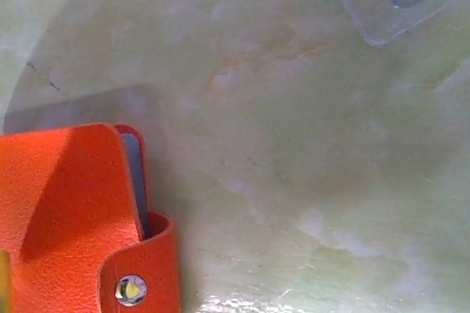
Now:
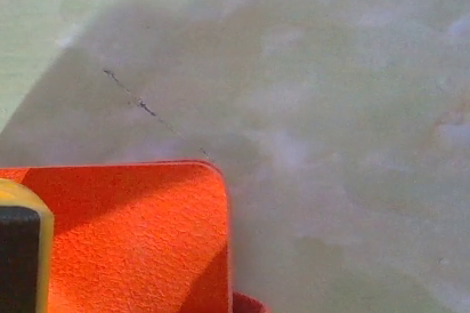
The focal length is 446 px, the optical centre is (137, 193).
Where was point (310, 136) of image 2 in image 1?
[145, 92]
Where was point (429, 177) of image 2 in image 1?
[212, 110]
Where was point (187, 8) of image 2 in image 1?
[67, 15]
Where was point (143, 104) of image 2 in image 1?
[52, 83]
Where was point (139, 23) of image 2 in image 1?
[42, 29]
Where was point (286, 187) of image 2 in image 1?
[136, 127]
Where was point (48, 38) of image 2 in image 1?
out of view
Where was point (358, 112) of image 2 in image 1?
[169, 73]
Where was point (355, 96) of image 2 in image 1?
[166, 62]
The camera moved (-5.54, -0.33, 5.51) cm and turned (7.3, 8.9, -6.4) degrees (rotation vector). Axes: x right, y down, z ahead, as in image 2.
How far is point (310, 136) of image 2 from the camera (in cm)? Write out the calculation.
In image 1: (145, 92)
Lens distortion: small
Corrected for the turn = (145, 92) rotated by (-7.3, -8.9, 6.4) degrees = (84, 147)
Parallax in x = 84 − 310 = -226 px
Pixels from centre = 84 − 137 = -53 px
Depth = (focal length × move right − pixels from centre × move ahead) / parallax = (446 × (-5.54) − (-53) × 5.51) / (-226) = (-2470.84 − (-292.03)) / (-226) = -2178.81 / (-226) = 9.6 cm
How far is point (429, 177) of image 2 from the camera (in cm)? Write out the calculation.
In image 1: (212, 110)
Lens distortion: small
Corrected for the turn = (212, 110) rotated by (-7.3, -8.9, 6.4) degrees = (147, 173)
Parallax in x = 147 − 429 = -282 px
Pixels from centre = 147 − 137 = 10 px
Depth = (focal length × move right − pixels from centre × move ahead) / parallax = (446 × (-5.54) − 10 × 5.51) / (-282) = (-2470.84 − 55.1) / (-282) = -2525.94 / (-282) = 9.0 cm
